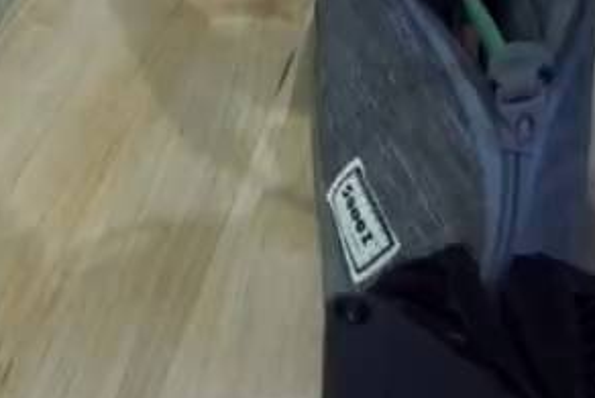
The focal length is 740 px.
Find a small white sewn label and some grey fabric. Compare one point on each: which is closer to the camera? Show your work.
Small white sewn label: at (369, 243), depth ≈ 23.3 cm
Grey fabric: at (465, 139), depth ≈ 20.9 cm
Comparison: 20.9 < 23.3
Answer: grey fabric
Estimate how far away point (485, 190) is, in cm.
20.8
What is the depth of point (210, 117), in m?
0.326
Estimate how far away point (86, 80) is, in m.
0.340
